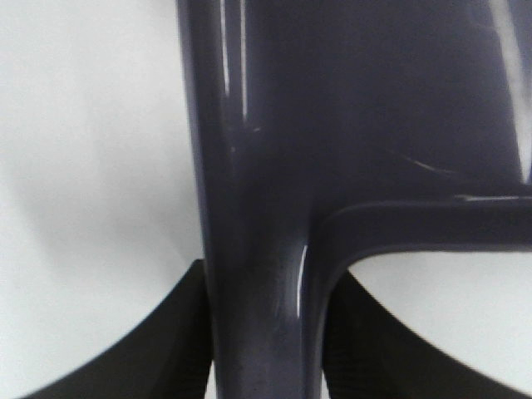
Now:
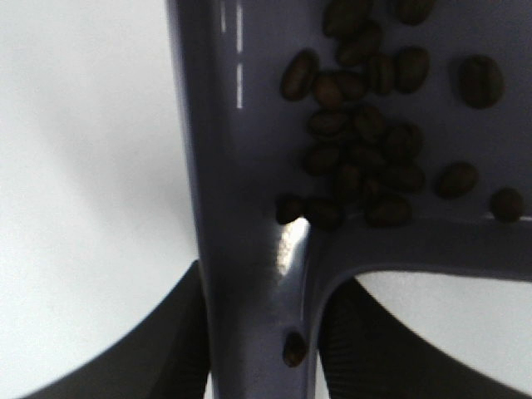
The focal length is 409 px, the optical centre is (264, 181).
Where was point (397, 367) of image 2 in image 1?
on the gripper
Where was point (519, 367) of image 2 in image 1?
[486, 335]
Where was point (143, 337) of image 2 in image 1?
on the gripper
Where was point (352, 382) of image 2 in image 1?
on the gripper
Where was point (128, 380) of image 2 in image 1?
on the gripper
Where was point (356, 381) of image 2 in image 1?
on the gripper
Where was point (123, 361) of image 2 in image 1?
on the gripper
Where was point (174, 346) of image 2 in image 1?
on the gripper
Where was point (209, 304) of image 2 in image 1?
on the gripper
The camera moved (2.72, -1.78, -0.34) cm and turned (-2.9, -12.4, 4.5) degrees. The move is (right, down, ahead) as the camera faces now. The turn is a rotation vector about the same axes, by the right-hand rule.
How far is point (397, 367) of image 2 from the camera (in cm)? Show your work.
In image 1: it moves with the camera, so can't triangulate
Depth: about 6.8 cm
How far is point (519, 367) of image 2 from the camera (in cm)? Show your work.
In image 1: (486, 335)
Lens distortion: small
Corrected for the turn = (486, 335) rotated by (2.9, 12.4, -4.5) degrees = (626, 311)
Disparity in x = 626 - 519 = 107 px
Pixels from centre = 626 - 264 = 362 px
Depth = (focal length * move right - pixels from centre * move ahead) / disparity = (409 * 2.72 - 362 * (-0.34)) / 107 = (1112.48 - (-123.08)) / 107 = 1235.56 / 107 = 11.5 cm
